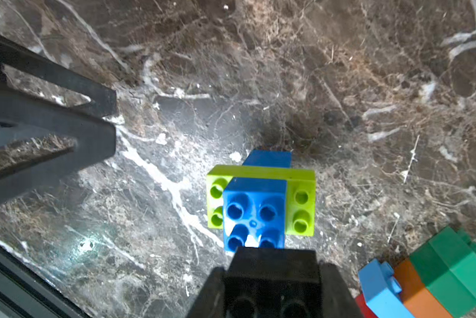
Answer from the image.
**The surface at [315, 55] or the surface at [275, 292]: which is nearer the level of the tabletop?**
The surface at [315, 55]

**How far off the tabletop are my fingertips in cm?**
Approx. 11.2 cm

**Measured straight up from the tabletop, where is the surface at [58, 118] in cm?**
Approx. 10.0 cm

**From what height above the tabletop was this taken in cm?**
Approx. 19.5 cm

